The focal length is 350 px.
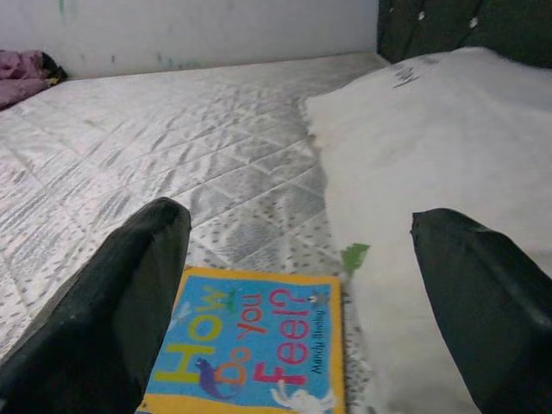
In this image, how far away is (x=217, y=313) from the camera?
36.8 centimetres

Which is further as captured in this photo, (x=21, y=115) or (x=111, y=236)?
(x=21, y=115)

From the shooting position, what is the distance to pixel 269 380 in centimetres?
30.3

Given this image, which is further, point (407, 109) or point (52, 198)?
point (52, 198)

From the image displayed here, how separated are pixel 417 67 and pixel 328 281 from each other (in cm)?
31.4

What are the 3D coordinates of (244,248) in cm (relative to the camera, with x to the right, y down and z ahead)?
(-4.1, 5.7, 45.5)

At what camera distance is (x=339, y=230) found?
37.3cm

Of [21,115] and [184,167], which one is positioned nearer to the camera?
[184,167]

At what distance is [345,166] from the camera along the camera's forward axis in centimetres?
40.7

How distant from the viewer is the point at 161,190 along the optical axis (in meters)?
0.599

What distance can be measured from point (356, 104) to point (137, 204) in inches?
14.56

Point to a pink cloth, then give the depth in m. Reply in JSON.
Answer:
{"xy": [26, 65], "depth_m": 1.328}

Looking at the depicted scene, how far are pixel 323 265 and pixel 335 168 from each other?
11.8cm

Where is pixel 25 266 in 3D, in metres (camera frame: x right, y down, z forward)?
(-0.326, 0.081, 0.459)

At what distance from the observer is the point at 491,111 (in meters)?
0.322

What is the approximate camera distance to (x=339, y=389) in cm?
29.2

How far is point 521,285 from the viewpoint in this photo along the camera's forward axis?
6.3cm
